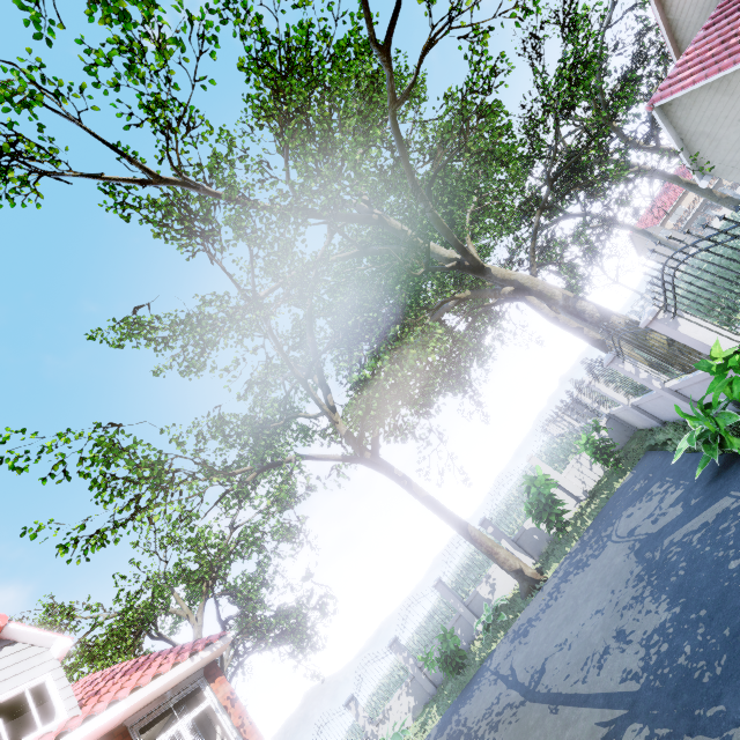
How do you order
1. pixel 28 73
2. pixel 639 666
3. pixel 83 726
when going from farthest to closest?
pixel 83 726, pixel 28 73, pixel 639 666

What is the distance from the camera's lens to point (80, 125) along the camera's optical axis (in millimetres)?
8195

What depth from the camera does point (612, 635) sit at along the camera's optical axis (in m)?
6.37

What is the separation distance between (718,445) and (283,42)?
47.4 feet

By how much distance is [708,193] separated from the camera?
35094mm

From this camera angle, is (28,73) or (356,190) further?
(356,190)

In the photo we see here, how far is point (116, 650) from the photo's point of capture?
1538 cm

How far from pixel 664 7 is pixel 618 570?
23.8 meters

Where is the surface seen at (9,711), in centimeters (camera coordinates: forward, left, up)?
(776, 755, -716)

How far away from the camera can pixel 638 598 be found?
21.0ft

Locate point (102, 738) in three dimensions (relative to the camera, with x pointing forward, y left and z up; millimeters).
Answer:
(8055, 5827, -8017)

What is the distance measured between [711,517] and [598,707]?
3436 millimetres

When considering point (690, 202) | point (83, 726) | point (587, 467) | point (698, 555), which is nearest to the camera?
point (698, 555)

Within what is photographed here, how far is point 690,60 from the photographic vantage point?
48.0 feet

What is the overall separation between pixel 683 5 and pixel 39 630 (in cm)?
3177

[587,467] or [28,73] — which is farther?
[587,467]

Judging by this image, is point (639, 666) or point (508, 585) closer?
point (639, 666)

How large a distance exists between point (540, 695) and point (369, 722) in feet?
41.0

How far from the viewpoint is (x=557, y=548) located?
13234mm

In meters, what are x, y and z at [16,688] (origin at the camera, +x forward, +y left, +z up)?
(7.92, 7.56, -6.82)

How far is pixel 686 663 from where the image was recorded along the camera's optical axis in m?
4.48

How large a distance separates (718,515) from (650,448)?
6556 mm

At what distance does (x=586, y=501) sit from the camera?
1384cm
